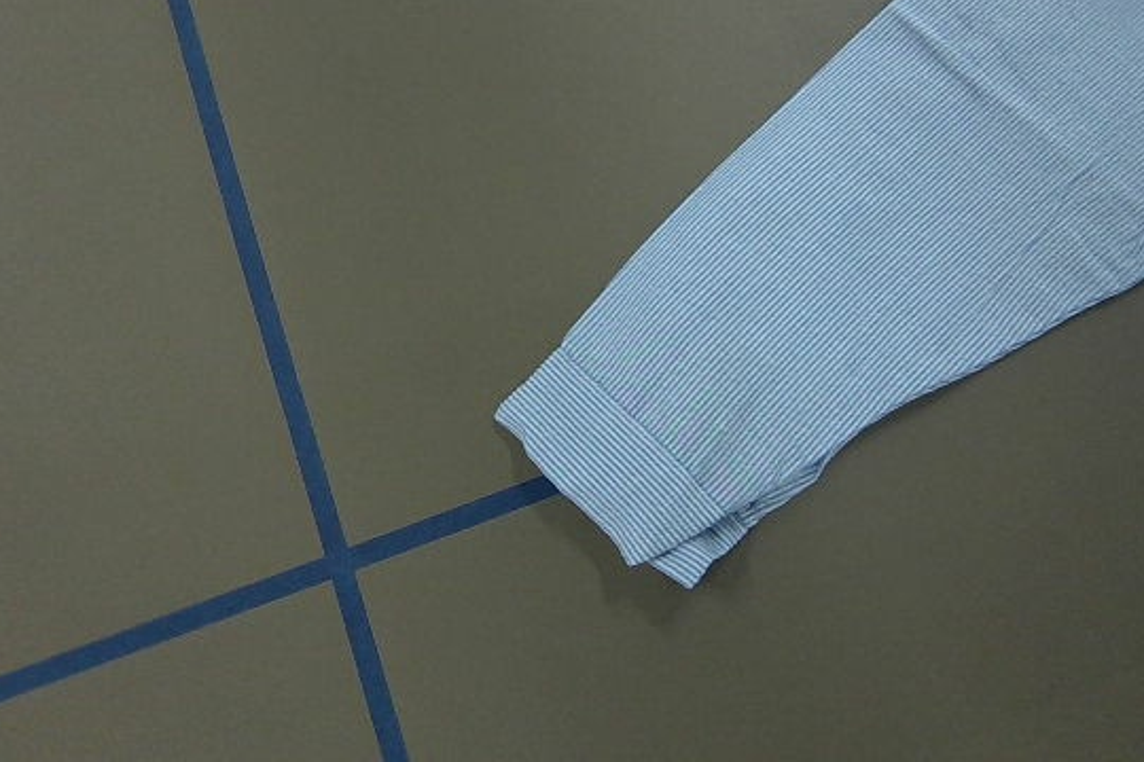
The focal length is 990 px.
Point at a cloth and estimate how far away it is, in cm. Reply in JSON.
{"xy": [1064, 104], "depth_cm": 49.0}
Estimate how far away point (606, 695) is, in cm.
41.5
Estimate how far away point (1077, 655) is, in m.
0.425
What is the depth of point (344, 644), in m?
0.417
